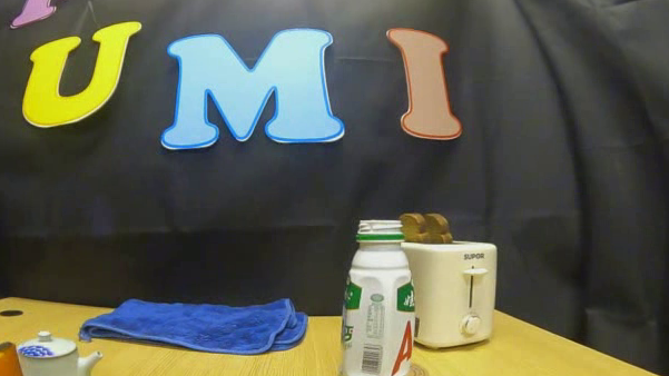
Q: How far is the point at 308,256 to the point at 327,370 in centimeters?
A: It comes to 28.5 centimetres.
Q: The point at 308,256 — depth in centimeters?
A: About 63.8 centimetres from the camera.
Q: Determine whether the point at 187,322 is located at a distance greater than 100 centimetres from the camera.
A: No.
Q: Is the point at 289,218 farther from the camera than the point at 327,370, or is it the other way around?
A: The farther one is the point at 289,218.
